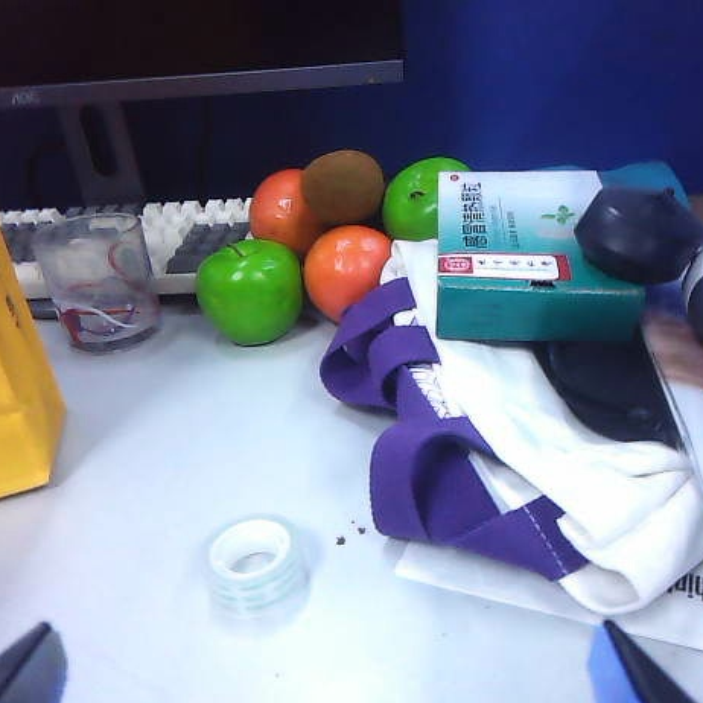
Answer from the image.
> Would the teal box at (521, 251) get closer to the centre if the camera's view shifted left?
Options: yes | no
no
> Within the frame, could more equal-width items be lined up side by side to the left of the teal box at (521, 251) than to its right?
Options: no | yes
yes
